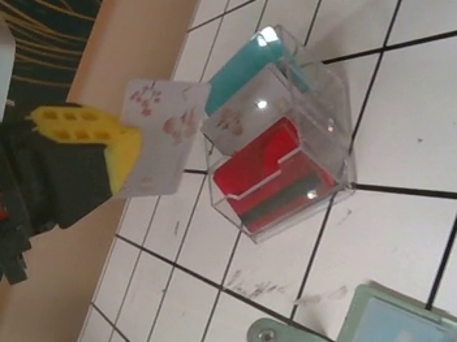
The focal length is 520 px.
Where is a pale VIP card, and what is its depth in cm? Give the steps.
Pixel: (164, 108)
Edges: (160, 193), (166, 80)
Apparent span = sqrt((166 - 160)**2 + (193 - 80)**2) = 113 px
Real span ~ 7.1 cm
Distance = focal length * real span / apparent span = 520 * 7.1 / 113 = 32.7 cm
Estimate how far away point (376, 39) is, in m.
0.363
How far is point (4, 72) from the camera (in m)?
0.224
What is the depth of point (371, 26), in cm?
37.2
